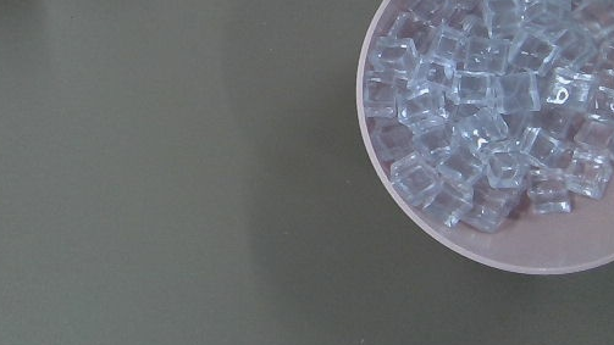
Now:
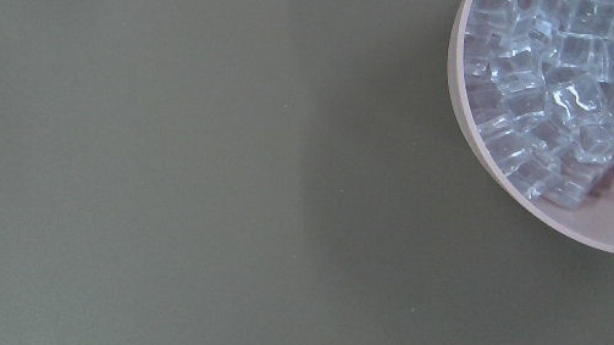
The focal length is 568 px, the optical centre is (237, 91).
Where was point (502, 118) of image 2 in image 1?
[413, 155]
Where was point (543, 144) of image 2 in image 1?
[459, 174]
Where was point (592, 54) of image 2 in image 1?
[489, 89]
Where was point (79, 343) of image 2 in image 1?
out of view
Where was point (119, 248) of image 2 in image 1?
[81, 306]
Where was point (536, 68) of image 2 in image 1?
[437, 108]
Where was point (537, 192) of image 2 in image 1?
[456, 219]
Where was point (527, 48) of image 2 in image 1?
[426, 90]
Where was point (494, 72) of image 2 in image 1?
[404, 113]
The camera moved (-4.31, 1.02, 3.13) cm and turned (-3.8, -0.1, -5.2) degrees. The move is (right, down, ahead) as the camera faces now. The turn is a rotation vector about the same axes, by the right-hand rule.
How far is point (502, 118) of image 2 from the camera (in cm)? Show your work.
Match in image 1: (413, 155)
Lens distortion: small
With the camera's turn undone = (413, 155) rotated by (3.8, 0.1, 5.2) degrees = (408, 133)
Disparity in x = 408 - 502 = -94 px
Pixels from centre = 408 - 237 = 171 px
Depth = (focal length × move right - pixels from centre × move ahead) / disparity = (568 × (-4.31) - 171 × 3.13) / (-94) = (-2448.08 - 535.23) / (-94) = -2983.31 / (-94) = 31.7 cm
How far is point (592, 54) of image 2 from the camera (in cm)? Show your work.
Match in image 1: (489, 89)
Lens distortion: small
With the camera's turn undone = (489, 89) rotated by (3.8, 0.1, 5.2) degrees = (491, 74)
Disparity in x = 491 - 592 = -101 px
Pixels from centre = 491 - 237 = 254 px
Depth = (focal length × move right - pixels from centre × move ahead) / disparity = (568 × (-4.31) - 254 × 3.13) / (-101) = (-2448.08 - 795.02) / (-101) = -3243.1 / (-101) = 32.1 cm
